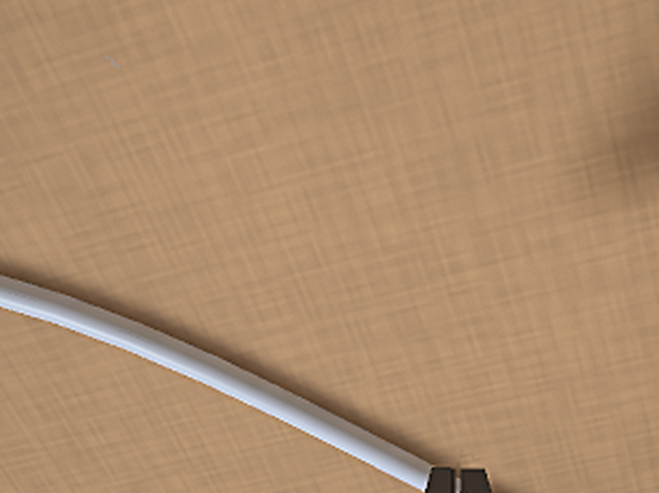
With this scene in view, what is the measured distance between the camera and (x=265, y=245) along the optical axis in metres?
0.180

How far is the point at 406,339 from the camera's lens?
18.6 cm

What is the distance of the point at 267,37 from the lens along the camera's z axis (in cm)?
15.8

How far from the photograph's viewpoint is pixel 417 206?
17.0cm

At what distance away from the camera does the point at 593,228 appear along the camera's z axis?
167 millimetres

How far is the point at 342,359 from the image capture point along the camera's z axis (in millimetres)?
191

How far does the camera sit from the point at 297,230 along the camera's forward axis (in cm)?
17.7

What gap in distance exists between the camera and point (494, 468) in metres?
0.201

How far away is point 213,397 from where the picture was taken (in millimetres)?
202
